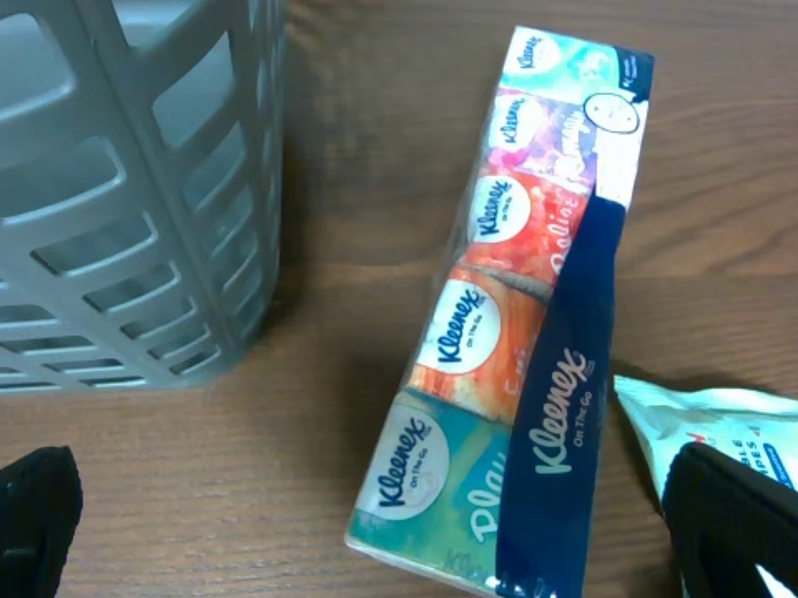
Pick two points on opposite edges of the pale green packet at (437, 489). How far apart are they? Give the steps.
Actual size: about 4.2 cm
Edge pixels: (371, 466), (497, 511)
Size in the image = sqrt((497 - 371)^2 + (511 - 466)^2) = 134 px
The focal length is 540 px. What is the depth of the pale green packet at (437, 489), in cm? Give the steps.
Depth = focal length * actual size / size in the image = 540 * 4.2 / 134 = 16.9 cm
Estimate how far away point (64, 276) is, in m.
0.11
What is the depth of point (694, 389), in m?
0.25
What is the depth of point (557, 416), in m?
0.18
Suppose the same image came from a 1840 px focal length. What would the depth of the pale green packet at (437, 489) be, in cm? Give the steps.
Depth = focal length * actual size / size in the image = 1840 * 4.2 / 134 = 57.7 cm
